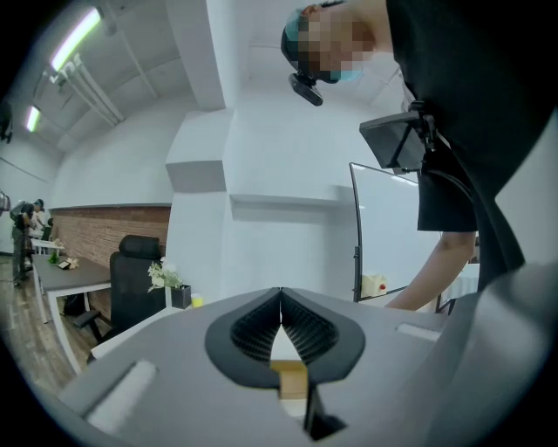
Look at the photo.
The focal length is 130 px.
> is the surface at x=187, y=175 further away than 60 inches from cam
No
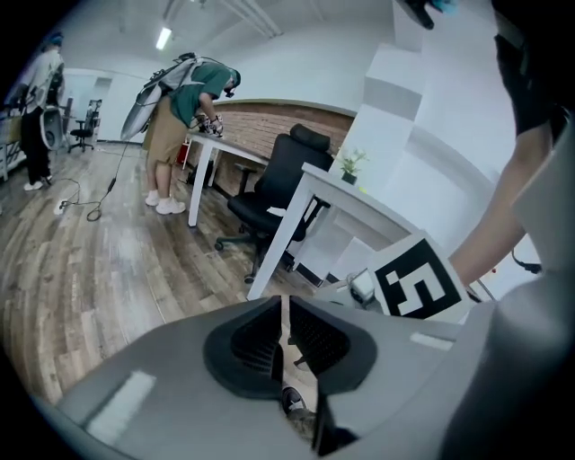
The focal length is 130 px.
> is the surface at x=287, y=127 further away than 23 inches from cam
Yes
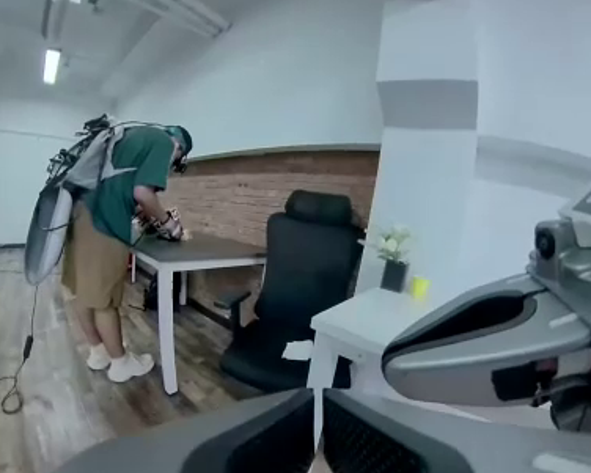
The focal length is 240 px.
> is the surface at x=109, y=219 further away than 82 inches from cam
No
